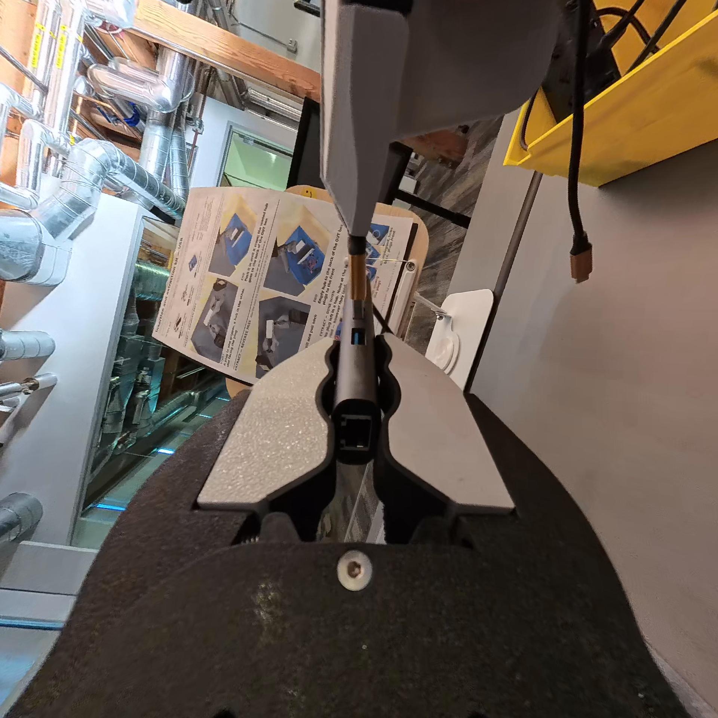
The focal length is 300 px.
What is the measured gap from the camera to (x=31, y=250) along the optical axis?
6.498 feet

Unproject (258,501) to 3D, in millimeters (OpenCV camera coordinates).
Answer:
(-21, 30, 63)

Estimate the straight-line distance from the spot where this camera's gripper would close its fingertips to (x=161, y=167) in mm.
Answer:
3760

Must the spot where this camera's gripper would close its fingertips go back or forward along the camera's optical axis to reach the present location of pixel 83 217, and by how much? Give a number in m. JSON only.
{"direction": "forward", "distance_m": 2.027}

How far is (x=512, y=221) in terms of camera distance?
0.446 metres

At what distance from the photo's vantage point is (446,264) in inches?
95.47

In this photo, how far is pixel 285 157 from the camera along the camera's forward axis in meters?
3.835

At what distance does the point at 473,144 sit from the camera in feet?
8.398

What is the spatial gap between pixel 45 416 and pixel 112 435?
3.423 feet

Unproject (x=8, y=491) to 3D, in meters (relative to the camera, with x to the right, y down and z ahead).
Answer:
(-2.829, 1.074, 2.434)

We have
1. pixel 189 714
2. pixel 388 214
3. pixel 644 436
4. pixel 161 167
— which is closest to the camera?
pixel 189 714

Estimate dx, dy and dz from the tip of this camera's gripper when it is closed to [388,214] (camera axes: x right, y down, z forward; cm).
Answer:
(4.1, -18.9, 26.7)

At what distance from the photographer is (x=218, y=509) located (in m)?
0.062

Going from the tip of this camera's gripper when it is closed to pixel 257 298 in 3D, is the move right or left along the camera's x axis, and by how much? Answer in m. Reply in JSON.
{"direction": "left", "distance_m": 0.150}

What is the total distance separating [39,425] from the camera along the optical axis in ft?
7.893

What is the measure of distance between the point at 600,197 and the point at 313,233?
33.4 cm

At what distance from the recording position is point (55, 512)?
2512mm

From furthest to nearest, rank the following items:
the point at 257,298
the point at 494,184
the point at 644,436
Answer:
the point at 494,184 → the point at 257,298 → the point at 644,436

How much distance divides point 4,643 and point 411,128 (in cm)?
388.7

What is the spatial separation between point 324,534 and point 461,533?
418.4 centimetres

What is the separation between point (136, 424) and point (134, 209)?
8.962 ft

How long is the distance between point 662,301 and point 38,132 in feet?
10.150

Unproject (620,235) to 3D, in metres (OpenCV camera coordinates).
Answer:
(0.237, -0.112, 0.273)

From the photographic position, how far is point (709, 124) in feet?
0.678

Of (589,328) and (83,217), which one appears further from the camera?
(83,217)

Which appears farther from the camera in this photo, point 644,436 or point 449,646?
point 644,436
